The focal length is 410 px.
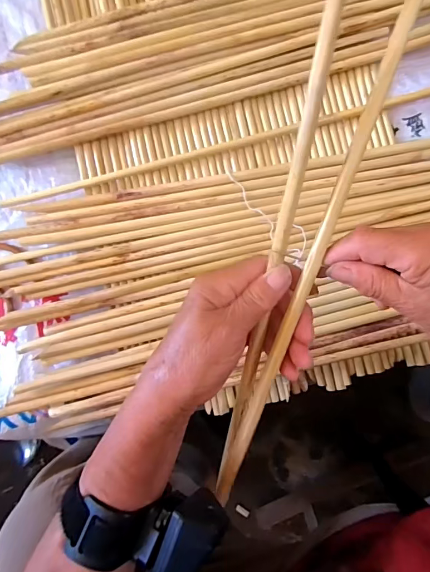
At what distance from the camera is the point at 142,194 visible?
40.8 cm

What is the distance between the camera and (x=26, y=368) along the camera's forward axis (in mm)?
435

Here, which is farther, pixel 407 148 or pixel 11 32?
pixel 11 32

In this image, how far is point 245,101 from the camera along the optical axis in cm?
40.3

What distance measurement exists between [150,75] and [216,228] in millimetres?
162

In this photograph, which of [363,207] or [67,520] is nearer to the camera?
[67,520]

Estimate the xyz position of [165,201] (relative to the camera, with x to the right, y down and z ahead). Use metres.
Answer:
(-0.045, -0.085, 0.404)

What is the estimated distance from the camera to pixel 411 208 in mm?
375

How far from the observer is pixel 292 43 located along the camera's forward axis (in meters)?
0.385

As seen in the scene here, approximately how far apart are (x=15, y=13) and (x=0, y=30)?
0.024 meters

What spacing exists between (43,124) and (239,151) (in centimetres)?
19.1

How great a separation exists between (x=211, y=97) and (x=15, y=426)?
38.3cm

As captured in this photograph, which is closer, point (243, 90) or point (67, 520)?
point (67, 520)

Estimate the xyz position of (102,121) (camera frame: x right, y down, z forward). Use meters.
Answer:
(-0.107, -0.164, 0.409)

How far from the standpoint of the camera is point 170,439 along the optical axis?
272mm

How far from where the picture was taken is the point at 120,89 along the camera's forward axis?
0.402 m

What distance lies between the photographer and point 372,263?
23.8 centimetres

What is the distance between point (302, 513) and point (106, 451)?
0.511 metres

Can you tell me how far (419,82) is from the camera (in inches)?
15.52

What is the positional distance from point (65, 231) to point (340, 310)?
0.914 ft

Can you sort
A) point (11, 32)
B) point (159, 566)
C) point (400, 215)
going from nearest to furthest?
point (159, 566), point (400, 215), point (11, 32)

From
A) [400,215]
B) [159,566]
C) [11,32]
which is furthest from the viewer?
[11,32]

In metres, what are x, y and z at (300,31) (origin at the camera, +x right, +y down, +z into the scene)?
(0.086, -0.253, 0.384)
